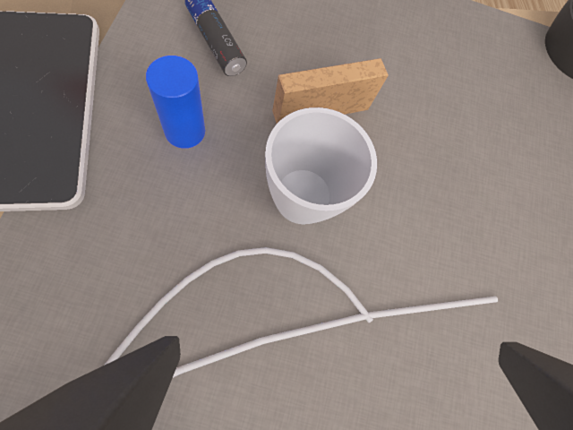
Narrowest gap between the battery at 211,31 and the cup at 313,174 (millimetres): 80
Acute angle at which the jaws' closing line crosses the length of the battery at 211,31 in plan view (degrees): 60
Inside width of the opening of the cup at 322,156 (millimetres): 52
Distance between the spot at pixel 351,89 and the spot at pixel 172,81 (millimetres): 112
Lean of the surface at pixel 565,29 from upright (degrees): 9
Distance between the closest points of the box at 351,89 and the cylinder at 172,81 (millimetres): 49
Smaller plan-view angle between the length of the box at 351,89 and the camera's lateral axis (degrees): 17
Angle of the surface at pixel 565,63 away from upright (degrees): 15
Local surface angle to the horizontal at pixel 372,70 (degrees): 0
